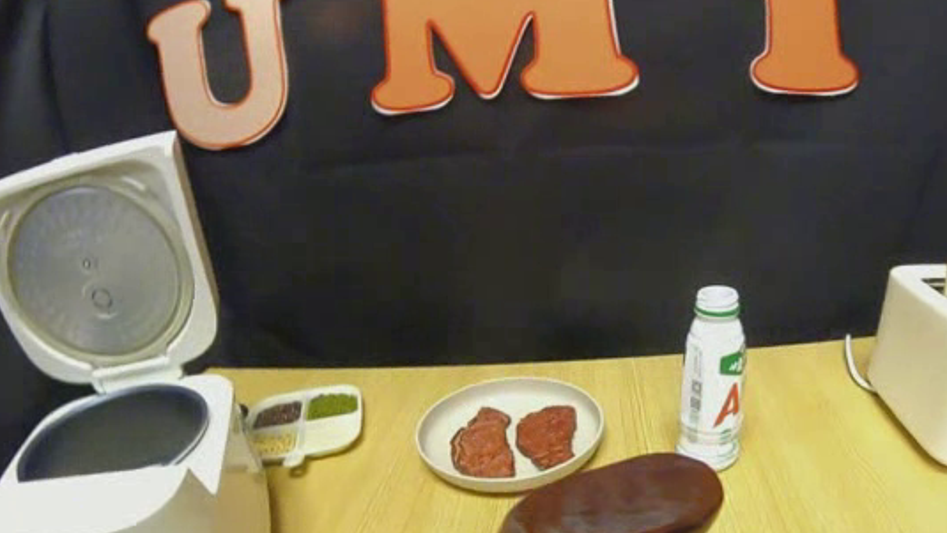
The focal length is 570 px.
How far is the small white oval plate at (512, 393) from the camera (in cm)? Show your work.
Physical span ≈ 20.3 cm
Edges: (416, 435), (600, 435)
Apparent span = 600 − 416 = 184 px
Distance from the camera = focal length × physical span / apparent span = 570 × 20.3 / 184 = 62.9 cm
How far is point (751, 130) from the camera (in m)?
0.70
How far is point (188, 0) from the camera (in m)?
0.68
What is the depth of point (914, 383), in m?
0.48
